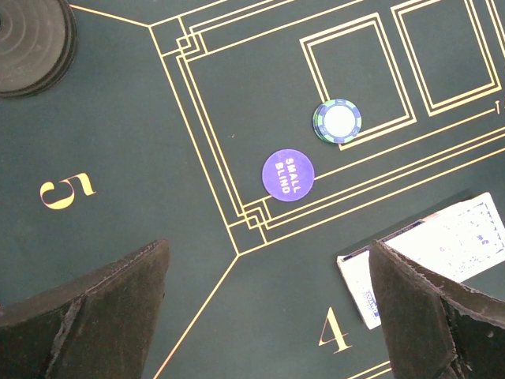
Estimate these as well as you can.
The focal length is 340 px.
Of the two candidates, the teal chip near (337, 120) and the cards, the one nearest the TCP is the teal chip.
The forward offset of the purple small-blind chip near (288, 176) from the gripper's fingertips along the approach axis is 135 millimetres.
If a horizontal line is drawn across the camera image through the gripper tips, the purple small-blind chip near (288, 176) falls above it.
